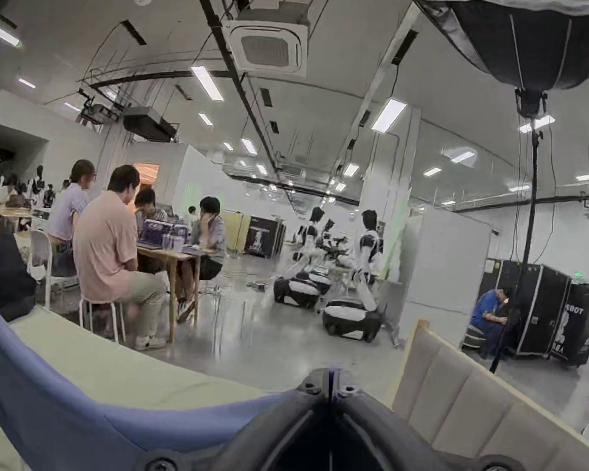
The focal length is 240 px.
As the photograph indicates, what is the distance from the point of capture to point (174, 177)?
6180 mm

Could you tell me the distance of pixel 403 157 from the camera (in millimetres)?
5440

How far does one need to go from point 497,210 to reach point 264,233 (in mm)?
7617

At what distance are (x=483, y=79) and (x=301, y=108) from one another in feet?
15.68

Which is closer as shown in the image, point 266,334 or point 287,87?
point 266,334

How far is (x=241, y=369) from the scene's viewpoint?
162.7 centimetres

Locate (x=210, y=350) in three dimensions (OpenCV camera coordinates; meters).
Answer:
(-0.738, 0.928, 1.818)

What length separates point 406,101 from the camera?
5112mm

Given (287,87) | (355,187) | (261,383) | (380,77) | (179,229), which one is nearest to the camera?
(261,383)

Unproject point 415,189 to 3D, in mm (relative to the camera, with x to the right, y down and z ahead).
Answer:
(3394, -1412, 6256)

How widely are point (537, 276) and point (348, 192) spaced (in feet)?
19.32

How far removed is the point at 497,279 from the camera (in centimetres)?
301.3

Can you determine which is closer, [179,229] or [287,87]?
[179,229]

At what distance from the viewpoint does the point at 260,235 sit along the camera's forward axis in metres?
7.58

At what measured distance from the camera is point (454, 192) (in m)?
6.25

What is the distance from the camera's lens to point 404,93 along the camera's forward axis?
4849 millimetres

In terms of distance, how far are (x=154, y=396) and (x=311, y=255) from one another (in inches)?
121.52

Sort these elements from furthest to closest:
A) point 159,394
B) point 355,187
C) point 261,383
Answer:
point 355,187 > point 261,383 > point 159,394

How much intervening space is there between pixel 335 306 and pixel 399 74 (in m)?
4.99

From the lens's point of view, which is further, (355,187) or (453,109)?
(355,187)

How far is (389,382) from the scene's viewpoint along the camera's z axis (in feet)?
5.49

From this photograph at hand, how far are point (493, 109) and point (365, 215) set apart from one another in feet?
15.10

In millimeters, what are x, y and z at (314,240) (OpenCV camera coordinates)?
(287, 73, 3541)
